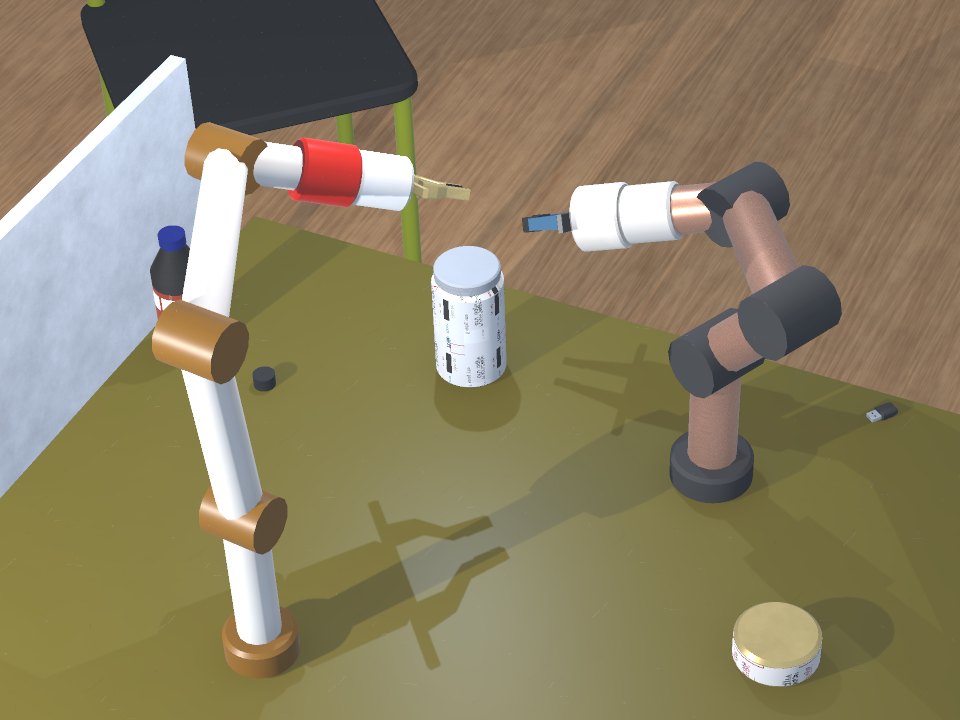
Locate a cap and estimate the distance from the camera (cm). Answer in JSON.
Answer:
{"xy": [264, 378], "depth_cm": 248.2}

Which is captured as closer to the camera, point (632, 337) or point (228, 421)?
point (228, 421)

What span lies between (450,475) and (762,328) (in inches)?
16.99

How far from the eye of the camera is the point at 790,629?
84.77 inches

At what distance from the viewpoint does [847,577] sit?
225.0 cm

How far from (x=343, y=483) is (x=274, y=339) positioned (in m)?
0.25

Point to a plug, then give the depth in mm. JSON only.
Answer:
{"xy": [882, 412], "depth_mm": 2417}

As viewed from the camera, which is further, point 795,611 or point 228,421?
point 795,611

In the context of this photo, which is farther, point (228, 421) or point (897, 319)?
point (897, 319)

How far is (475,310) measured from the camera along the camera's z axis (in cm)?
240.3

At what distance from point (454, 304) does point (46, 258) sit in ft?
1.51

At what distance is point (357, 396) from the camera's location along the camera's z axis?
8.129 ft

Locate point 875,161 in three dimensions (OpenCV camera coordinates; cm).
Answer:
(68.7, -34.5, 389.1)

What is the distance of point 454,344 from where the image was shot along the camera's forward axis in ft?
8.00

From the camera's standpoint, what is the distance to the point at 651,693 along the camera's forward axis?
2144 millimetres

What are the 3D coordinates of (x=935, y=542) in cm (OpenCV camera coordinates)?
(46.4, 18.6, 228.2)

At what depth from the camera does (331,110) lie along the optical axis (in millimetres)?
3279

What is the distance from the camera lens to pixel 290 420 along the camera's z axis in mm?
2452

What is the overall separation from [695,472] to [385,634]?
0.37 m
